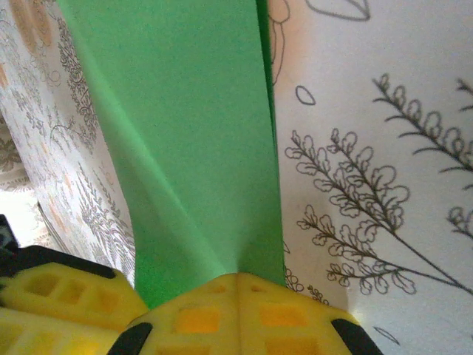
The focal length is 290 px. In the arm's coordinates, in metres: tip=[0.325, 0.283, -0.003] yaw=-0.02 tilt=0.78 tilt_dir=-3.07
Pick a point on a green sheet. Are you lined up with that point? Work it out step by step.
Green sheet: pixel (173, 68)
Where the gripper would land if lowered straight down: (243, 286)
Gap right in the image ~ -0.023 m
Gap up in the image ~ 0.065 m
Image right, in the arm's axes = (cos(yaw), sin(yaw)) = (cos(-0.02), sin(-0.02)) = (1.000, -0.020)
Image up, in the arm's axes = (-sin(yaw), cos(yaw)) = (0.020, 1.000)
Move = gap right * image right + gap up * image up = -0.023 * (1.000, -0.020) + 0.065 * (0.020, 1.000) = (-0.022, 0.065) m
Target = tip + move = (0.325, 0.283) + (-0.022, 0.065) = (0.303, 0.348) m
Length of the move = sqrt((-0.022)**2 + 0.065**2) = 0.069 m
Lined up (within 0.02 m)? 0.069 >= 0.02, so no
